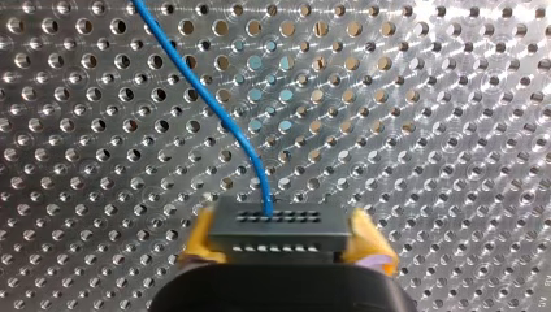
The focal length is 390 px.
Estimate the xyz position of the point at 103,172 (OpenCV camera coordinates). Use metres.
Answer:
(-0.117, 0.004, 0.265)

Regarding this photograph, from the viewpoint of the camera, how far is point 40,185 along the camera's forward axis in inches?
10.52

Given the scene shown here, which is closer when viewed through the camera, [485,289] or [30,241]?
[30,241]

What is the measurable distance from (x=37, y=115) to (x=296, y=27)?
17.3 cm

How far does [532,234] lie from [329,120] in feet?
0.580

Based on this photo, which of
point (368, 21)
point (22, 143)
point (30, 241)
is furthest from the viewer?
point (30, 241)

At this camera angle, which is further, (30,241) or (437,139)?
(30,241)

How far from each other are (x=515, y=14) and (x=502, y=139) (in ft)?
0.256

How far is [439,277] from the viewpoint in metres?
0.298

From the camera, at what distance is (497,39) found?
23.9cm

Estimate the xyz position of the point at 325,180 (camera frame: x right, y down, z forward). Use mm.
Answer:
(33, 9, 269)

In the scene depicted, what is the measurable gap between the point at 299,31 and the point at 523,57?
0.458 feet

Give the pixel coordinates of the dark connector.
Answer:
(280, 225)

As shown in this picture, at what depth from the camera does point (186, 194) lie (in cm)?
27.1

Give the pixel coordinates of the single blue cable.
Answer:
[212,100]

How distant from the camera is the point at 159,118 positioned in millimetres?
253

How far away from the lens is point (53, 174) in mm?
265

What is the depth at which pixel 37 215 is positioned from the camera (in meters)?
0.275

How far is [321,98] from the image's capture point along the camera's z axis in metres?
0.251
